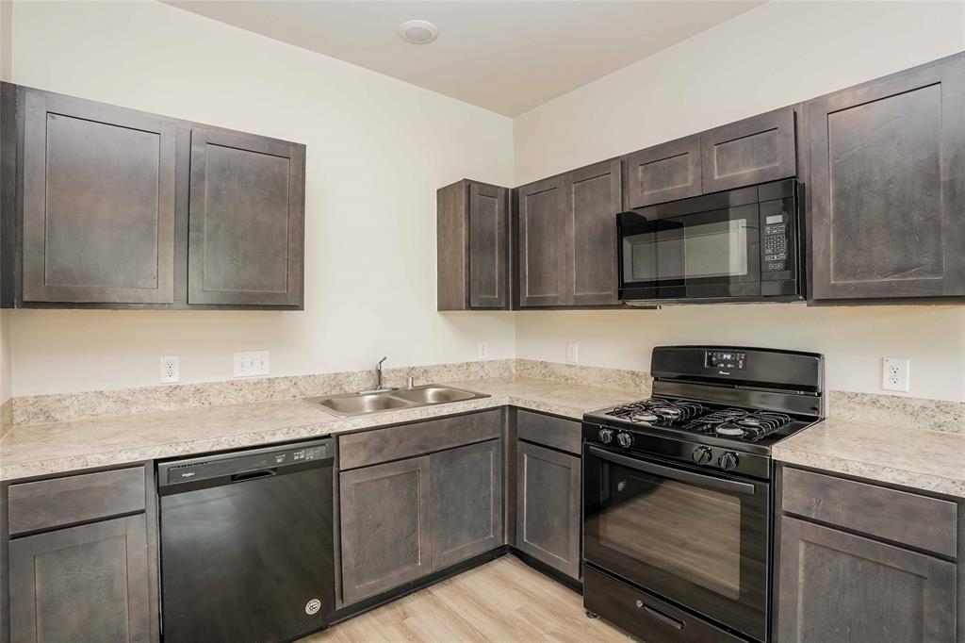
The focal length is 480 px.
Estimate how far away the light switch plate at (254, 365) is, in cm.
248.4
